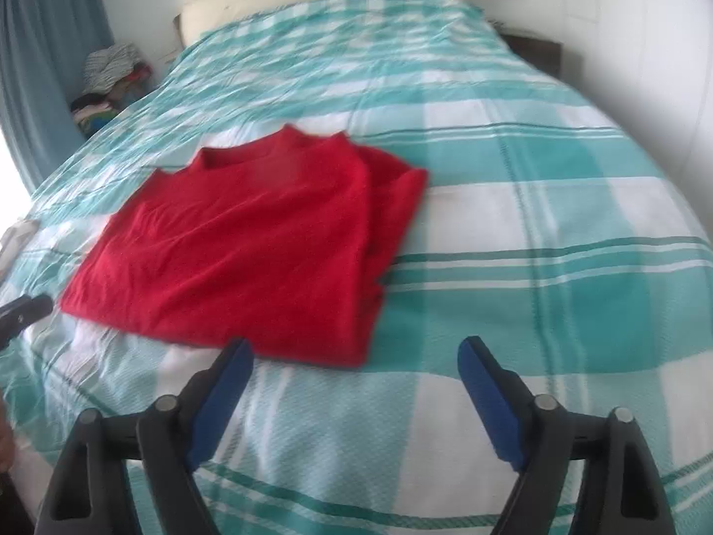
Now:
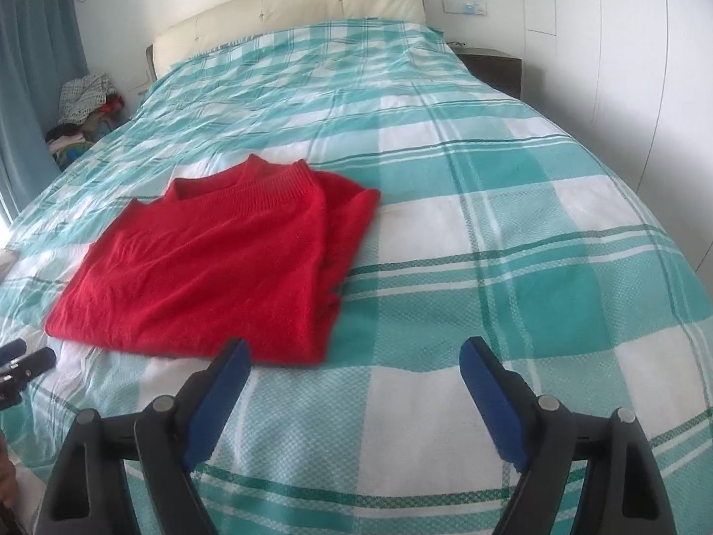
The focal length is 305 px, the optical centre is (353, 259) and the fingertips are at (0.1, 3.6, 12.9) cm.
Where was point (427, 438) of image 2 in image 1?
[474, 456]
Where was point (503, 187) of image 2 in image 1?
[558, 179]
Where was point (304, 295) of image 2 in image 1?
[346, 285]
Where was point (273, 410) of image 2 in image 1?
[306, 415]
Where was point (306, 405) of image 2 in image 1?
[344, 412]
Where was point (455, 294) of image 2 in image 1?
[508, 294]
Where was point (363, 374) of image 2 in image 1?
[409, 381]
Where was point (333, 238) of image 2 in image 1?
[379, 220]
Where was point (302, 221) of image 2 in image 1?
[343, 199]
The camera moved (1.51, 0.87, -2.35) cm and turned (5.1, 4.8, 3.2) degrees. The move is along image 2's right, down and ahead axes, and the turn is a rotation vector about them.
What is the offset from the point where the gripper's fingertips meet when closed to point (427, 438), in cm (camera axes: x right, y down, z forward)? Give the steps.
Same point in image 1: (474, 456)
Lens distortion: too large to triangulate
Estimated depth ≈ 13.5 cm
Right of the camera ≈ 3.8 cm
Down from the camera ≈ 9.3 cm
From the fingertips = (right, down, depth) - fingertips = (3.8, 9.3, 13.5) - (0.1, 3.6, 12.9) = (3.7, 5.7, 0.6) cm
Between the fingers? no
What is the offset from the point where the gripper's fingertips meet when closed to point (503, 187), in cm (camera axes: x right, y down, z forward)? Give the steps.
Same point in image 1: (558, 179)
Lens distortion: too large to triangulate
Estimated depth ≈ 26.1 cm
Right of the camera ≈ 14.4 cm
Down from the camera ≈ -6.9 cm
From the fingertips = (right, down, depth) - fingertips = (14.4, -6.9, 26.1) - (0.1, 3.6, 12.9) = (14.3, -10.5, 13.2) cm
Between the fingers? no
